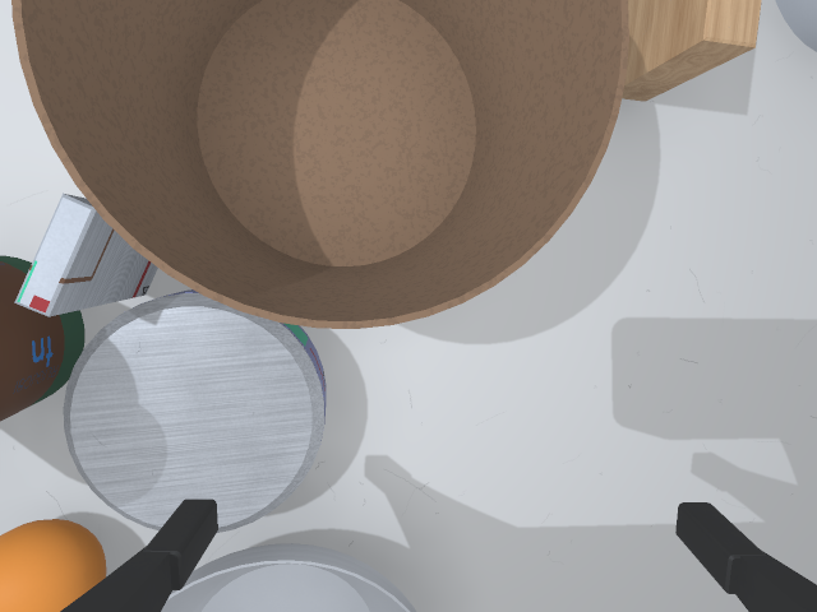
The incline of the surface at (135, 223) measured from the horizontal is 87 deg.
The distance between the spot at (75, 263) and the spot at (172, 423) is 2.5 in.
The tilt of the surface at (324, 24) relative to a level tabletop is 0 deg.
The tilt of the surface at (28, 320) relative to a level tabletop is 90 deg.
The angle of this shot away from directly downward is 10 deg.
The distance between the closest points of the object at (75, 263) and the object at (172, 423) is 0.2 in.
